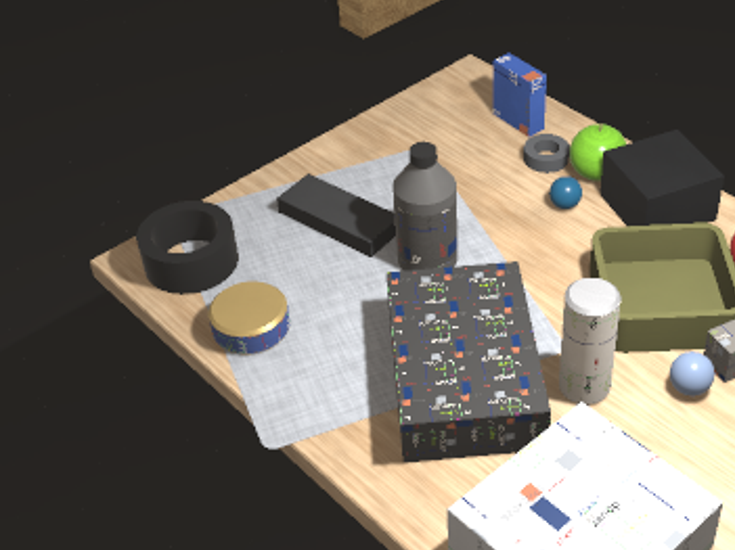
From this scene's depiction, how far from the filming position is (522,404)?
112.1 cm

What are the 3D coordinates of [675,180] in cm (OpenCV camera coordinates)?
(35.2, -10.8, 133.8)

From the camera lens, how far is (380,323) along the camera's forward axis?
1.298 metres

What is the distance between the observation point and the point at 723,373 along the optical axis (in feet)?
3.917

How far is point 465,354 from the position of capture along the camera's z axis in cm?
117.4

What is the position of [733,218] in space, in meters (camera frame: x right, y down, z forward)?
(0.436, -0.067, 1.387)

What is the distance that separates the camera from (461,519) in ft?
3.350

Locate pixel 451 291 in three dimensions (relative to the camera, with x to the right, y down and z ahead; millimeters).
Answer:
(88, 18, 1242)

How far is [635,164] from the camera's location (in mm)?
1365

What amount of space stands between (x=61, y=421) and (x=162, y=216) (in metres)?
0.866

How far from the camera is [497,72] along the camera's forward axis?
152.0cm

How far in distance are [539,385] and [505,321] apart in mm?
94

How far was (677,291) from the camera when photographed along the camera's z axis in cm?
129.9

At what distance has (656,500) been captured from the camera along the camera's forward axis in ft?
3.348

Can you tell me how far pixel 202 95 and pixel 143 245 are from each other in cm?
157.0
